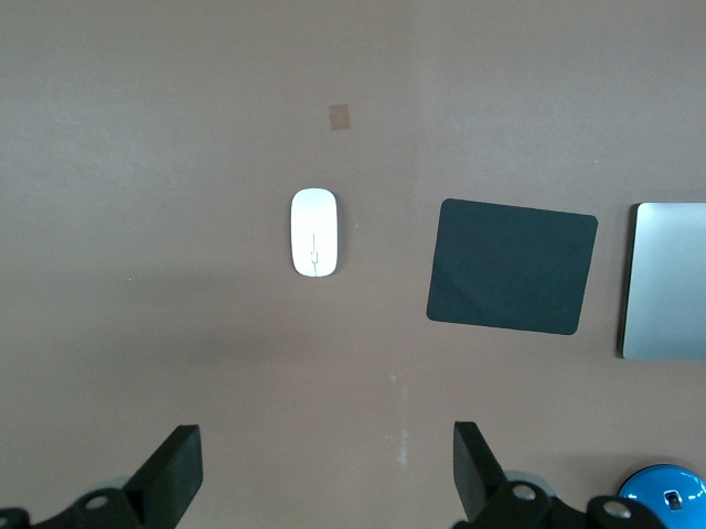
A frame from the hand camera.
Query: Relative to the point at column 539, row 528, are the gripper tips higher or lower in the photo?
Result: In the photo, the gripper tips appear higher than the point at column 539, row 528.
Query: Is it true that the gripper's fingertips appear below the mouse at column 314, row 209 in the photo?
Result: Yes.
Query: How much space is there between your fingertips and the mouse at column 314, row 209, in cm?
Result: Looks like 39.7 cm.
